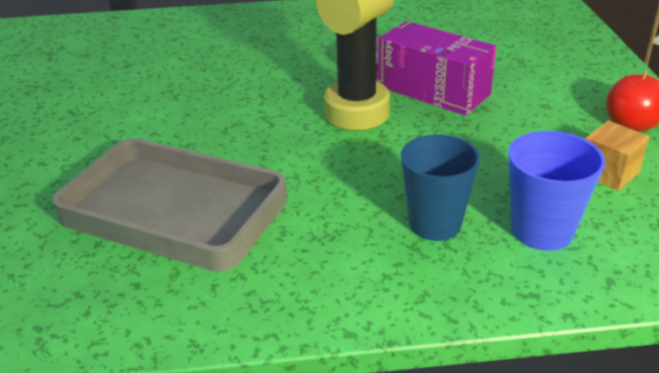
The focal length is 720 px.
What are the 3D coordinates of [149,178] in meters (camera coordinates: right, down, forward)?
(-0.209, -0.009, 0.842)

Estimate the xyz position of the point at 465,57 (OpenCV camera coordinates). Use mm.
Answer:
(173, -164, 913)

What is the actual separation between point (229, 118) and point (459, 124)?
0.30m

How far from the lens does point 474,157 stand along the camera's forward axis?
2.349ft

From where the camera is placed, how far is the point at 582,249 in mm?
723

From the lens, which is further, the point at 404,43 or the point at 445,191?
the point at 404,43

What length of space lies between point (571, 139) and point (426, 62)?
0.27m

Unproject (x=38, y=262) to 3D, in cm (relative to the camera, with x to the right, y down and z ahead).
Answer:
(-29.5, 7.7, 73.4)

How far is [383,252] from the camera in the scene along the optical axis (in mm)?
729

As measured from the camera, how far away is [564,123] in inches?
36.09

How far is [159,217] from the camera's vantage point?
78.3 centimetres

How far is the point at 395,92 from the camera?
0.99 meters

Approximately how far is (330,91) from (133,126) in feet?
0.85

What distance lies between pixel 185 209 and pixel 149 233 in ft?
0.25

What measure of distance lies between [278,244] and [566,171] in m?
0.31

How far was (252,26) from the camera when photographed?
1.19m

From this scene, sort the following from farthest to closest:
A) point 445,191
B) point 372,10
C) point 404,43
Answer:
point 404,43 > point 372,10 > point 445,191

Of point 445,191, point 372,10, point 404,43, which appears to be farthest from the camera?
point 404,43

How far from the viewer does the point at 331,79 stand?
1032mm

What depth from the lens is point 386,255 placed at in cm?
72.5

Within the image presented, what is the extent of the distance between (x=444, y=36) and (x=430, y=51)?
5.0 cm
